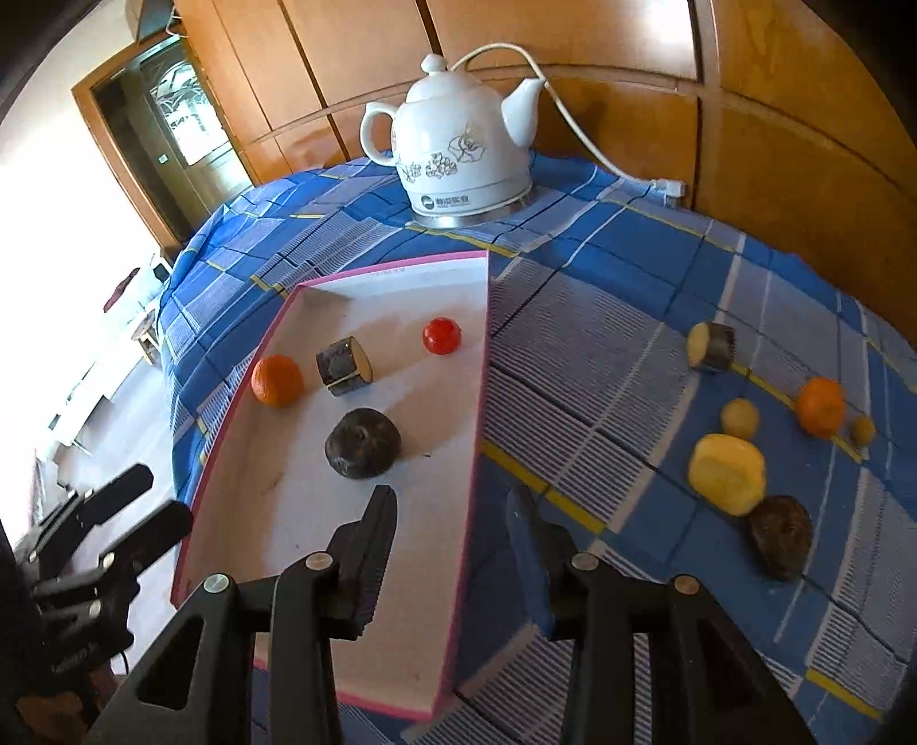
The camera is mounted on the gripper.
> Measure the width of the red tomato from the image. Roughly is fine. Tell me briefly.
Width-wise, the red tomato comes in at 1 inch.
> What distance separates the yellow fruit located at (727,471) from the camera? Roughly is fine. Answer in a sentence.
The yellow fruit located at (727,471) is at a depth of 6 inches.
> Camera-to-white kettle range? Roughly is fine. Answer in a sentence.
The camera sees the white kettle at a depth of 11 inches.
